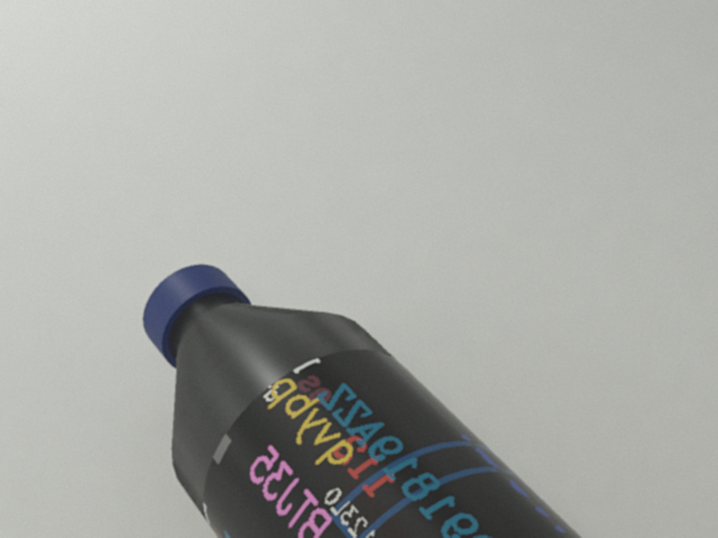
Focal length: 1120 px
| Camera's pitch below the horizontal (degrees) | 38 |
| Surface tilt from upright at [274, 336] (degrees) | 85 |
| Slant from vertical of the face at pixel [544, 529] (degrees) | 61 |
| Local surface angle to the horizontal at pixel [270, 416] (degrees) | 26 |
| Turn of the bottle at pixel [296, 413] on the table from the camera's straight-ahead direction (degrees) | 32 |
